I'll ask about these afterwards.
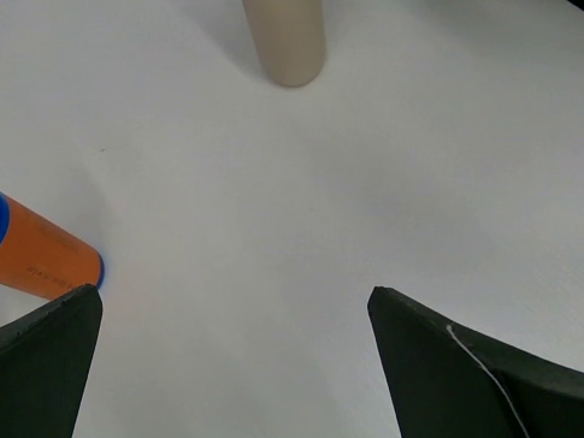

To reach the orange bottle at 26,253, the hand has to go left.
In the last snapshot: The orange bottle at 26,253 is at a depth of 31 centimeters.
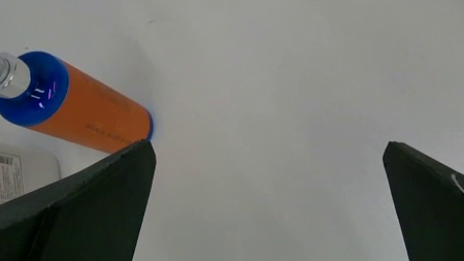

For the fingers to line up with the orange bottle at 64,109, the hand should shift 15 centimeters to the left.
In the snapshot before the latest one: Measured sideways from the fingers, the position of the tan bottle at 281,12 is 3 centimeters to the right.
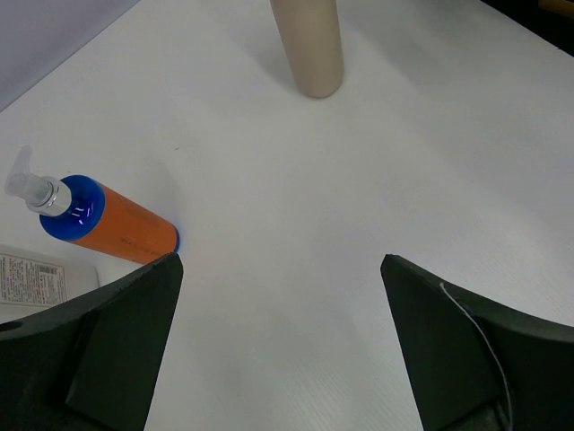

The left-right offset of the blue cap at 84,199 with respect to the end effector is 16 centimeters to the left.
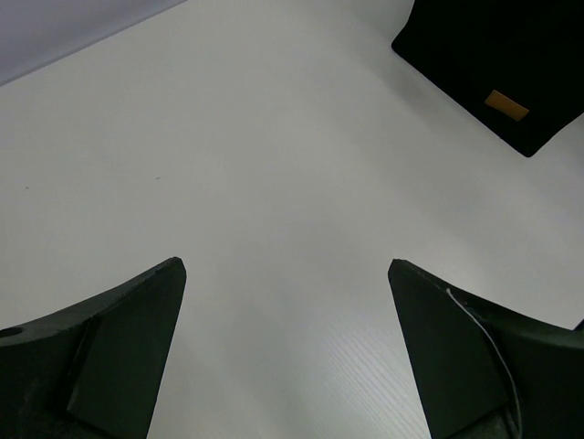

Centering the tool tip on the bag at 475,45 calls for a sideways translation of 22 centimeters to the right.
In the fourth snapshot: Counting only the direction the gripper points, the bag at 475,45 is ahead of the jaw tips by 36 centimeters.
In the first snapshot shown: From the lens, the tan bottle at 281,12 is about 34 centimeters away.
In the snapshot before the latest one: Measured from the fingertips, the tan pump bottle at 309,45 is 27 centimeters away.
